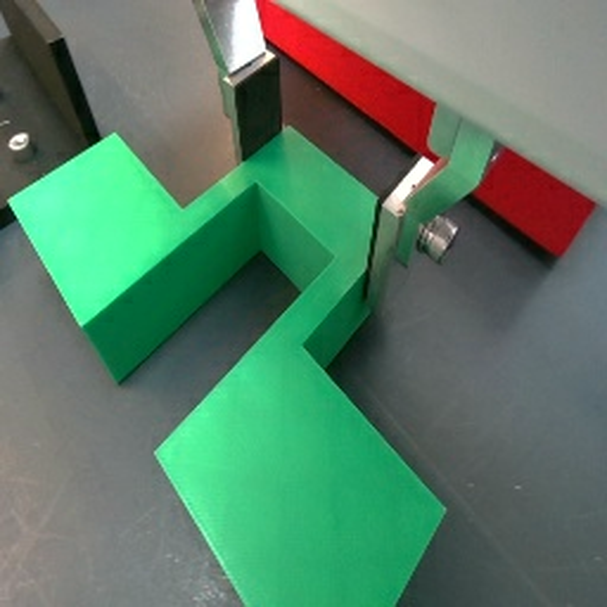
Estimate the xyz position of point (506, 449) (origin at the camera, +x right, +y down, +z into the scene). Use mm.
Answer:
(73, 38, 128)

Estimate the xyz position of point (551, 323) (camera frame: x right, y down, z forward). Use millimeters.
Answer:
(105, 6, 151)

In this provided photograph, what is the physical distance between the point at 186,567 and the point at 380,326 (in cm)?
9.4

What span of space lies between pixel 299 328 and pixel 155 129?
138 mm

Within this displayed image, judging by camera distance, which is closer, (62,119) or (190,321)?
(190,321)

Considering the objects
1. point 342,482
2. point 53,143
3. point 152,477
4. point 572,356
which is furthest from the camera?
point 53,143

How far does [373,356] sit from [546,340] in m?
0.071

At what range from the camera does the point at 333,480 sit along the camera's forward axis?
10.3 cm

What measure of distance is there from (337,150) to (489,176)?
75 mm

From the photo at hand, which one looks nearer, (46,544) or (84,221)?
(46,544)

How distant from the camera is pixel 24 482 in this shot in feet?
0.400

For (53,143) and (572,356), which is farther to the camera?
(53,143)

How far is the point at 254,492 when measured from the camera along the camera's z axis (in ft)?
0.331

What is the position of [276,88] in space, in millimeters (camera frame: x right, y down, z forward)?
(-9, -69, 158)

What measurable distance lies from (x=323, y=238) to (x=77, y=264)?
0.093m

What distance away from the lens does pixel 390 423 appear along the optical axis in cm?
13.2

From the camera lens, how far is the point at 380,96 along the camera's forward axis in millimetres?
194

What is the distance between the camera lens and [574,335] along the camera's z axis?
14.8cm

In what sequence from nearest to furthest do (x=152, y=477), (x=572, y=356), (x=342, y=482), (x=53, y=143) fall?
(x=342, y=482) < (x=152, y=477) < (x=572, y=356) < (x=53, y=143)

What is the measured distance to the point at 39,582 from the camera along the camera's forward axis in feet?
0.360

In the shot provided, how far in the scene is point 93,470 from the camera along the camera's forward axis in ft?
0.407

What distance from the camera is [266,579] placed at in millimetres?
92

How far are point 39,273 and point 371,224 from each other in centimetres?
14.4
